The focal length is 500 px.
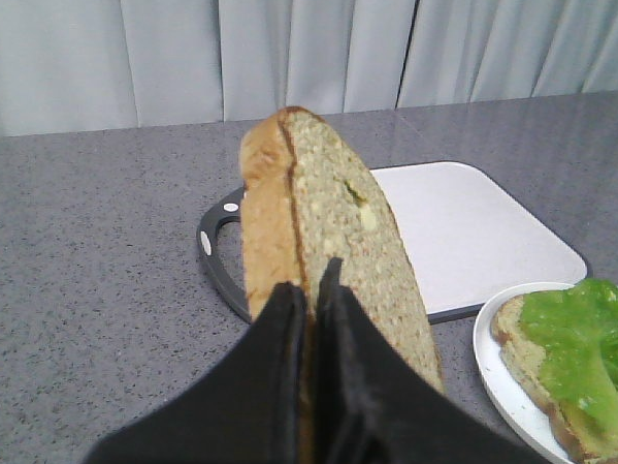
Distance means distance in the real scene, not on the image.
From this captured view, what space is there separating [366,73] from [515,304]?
0.464 metres

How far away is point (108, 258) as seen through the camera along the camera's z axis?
478 mm

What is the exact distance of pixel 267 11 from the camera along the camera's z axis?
26.12 inches

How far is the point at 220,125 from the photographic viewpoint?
2.385 feet

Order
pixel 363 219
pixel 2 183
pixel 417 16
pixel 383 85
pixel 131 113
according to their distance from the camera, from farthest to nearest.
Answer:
pixel 383 85 → pixel 417 16 → pixel 131 113 → pixel 2 183 → pixel 363 219

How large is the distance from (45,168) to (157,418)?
0.615m

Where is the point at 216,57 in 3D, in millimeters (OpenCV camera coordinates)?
(-126, -236, 679)

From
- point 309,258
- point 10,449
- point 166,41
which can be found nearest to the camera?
point 309,258

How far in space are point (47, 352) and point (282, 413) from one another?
379 mm

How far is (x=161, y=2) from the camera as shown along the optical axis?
61.5 cm

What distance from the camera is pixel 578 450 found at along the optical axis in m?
0.325

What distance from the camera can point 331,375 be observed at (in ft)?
0.314

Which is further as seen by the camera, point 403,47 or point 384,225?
point 403,47

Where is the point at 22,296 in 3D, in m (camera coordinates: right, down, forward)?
(-0.240, 0.053, 0.435)

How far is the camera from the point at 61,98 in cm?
65.6

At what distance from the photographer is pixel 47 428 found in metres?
0.342

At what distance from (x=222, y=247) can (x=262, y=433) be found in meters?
0.442

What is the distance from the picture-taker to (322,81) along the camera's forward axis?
2.491 feet

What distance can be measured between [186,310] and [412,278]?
28.2cm

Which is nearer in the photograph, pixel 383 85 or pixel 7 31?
pixel 7 31

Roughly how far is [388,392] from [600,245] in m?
0.549

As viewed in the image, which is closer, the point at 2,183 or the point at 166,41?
the point at 2,183

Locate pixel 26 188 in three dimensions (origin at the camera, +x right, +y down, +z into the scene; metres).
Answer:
(-0.311, -0.048, 0.566)
